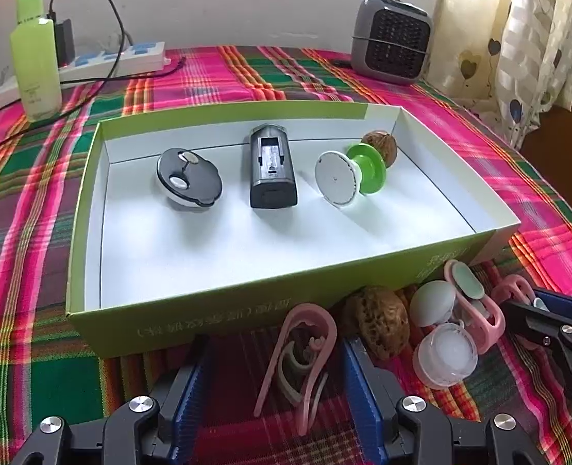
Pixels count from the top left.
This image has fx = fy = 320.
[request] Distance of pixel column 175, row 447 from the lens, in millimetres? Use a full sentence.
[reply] In camera coordinates, pixel column 175, row 447 has a depth of 62 mm.
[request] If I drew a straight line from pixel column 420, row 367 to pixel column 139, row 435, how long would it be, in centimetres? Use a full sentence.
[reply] From pixel column 420, row 367 to pixel column 139, row 435 it is 11.3 cm.
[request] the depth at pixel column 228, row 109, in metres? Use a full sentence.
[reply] From where the picture was taken, pixel column 228, row 109 is about 0.204 m away.
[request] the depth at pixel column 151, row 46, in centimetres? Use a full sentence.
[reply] Pixel column 151, row 46 has a depth from the camera of 35.2 cm.
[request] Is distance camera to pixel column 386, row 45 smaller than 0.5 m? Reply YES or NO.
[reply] YES.
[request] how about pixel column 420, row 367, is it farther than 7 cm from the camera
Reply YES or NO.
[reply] YES.
